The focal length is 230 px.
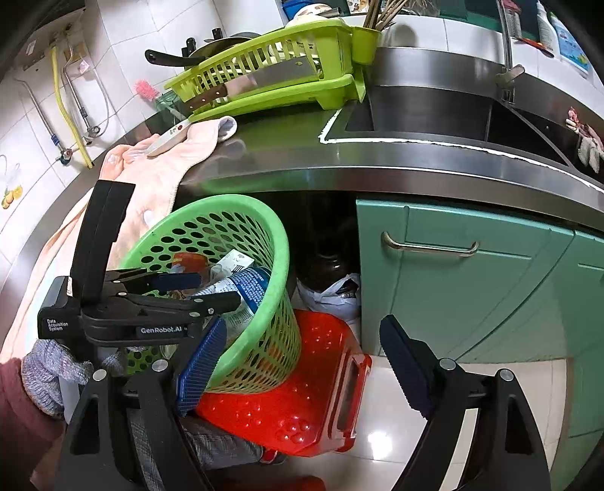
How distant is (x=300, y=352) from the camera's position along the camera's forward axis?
386 mm

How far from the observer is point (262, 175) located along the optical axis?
0.879 feet

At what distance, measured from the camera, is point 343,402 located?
39.7 cm

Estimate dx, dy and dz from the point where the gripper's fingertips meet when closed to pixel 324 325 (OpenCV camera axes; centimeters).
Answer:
(4.2, 9.1, 29.1)

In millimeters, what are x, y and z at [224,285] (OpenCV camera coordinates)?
(-80, 30, 232)

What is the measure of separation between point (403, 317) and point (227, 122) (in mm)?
526

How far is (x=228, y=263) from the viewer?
0.339 meters

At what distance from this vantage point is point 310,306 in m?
0.672

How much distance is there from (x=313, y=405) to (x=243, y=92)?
58.8 centimetres

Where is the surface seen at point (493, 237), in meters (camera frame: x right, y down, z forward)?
(0.243, -0.025, 0.217)

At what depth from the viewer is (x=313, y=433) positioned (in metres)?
0.295

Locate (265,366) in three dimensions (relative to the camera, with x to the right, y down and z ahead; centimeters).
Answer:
(-3.9, 12.2, 23.8)

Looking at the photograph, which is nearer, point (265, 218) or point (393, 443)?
point (265, 218)

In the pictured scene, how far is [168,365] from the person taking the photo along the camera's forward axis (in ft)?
0.231

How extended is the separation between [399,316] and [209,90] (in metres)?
0.610

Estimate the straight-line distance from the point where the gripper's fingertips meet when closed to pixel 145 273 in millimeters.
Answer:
168

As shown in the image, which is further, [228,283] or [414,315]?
[414,315]

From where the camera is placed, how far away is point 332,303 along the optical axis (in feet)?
2.067

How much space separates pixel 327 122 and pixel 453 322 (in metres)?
0.457

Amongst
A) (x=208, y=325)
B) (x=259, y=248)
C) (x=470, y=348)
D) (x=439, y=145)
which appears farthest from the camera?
(x=470, y=348)

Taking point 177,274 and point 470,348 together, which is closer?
point 177,274

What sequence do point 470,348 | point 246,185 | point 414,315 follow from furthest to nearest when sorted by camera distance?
point 470,348
point 414,315
point 246,185

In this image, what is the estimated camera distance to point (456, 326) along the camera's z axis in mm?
408

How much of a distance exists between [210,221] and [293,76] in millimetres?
293

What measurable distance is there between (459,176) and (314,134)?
20.8 centimetres

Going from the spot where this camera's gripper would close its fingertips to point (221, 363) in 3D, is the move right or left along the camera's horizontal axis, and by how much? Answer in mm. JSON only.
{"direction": "left", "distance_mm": 61}

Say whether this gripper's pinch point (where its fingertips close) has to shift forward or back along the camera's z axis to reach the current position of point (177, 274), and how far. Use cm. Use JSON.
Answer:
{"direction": "forward", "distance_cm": 9.5}
